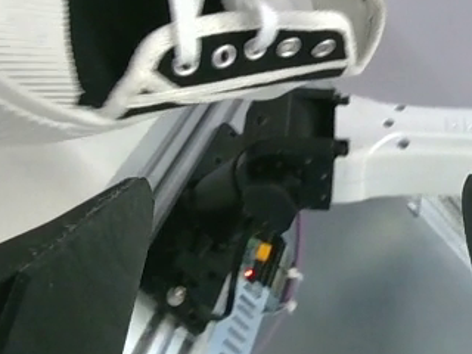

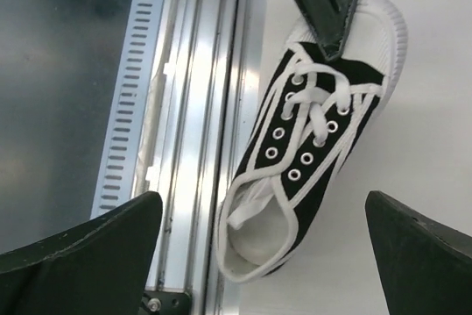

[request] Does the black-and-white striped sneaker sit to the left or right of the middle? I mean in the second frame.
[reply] right
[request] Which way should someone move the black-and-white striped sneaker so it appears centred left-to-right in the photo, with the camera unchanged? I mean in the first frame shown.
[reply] right
